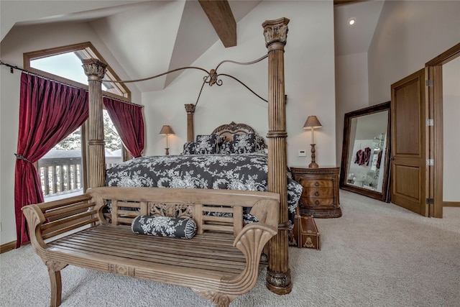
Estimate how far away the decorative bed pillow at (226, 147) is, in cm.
342.4
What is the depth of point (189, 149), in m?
3.50
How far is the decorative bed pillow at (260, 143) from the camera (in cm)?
355.3
